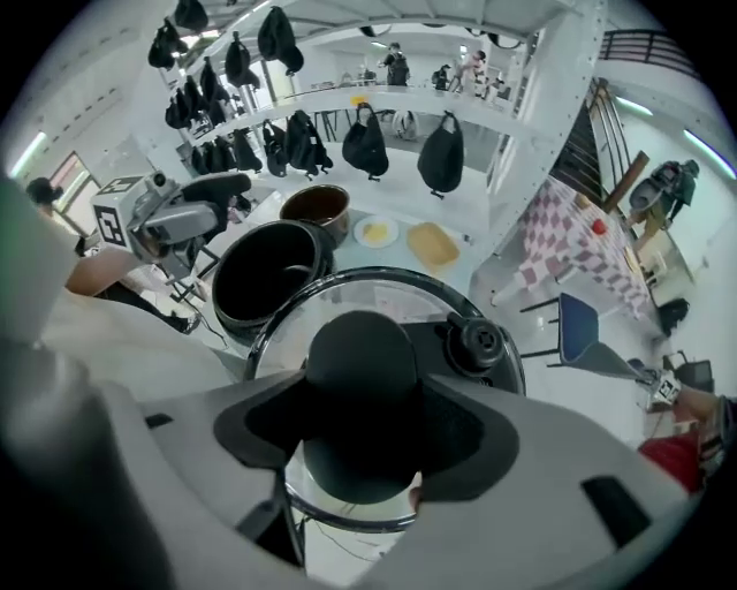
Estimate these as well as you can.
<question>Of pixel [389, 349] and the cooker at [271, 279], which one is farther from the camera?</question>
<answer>The cooker at [271, 279].</answer>
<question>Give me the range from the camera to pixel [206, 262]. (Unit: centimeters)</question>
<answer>Around 146.6 cm.</answer>
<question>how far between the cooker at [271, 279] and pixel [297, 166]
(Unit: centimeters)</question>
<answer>Around 55.3 cm.</answer>
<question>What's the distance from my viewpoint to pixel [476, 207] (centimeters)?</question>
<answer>Around 68.0 cm.</answer>
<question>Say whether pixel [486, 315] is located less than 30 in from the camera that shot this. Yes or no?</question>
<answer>No.</answer>
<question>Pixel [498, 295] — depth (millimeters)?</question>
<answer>Around 1036 mm.</answer>
